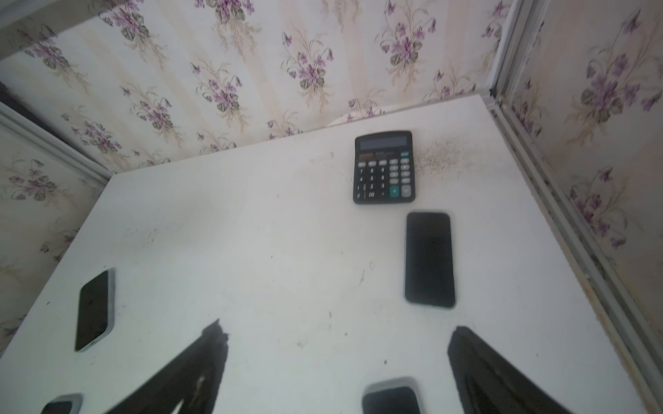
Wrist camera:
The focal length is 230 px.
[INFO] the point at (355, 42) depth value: 19.9 inches
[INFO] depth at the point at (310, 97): 23.4 inches
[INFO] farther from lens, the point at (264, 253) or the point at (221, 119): the point at (221, 119)
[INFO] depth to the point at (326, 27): 19.1 inches
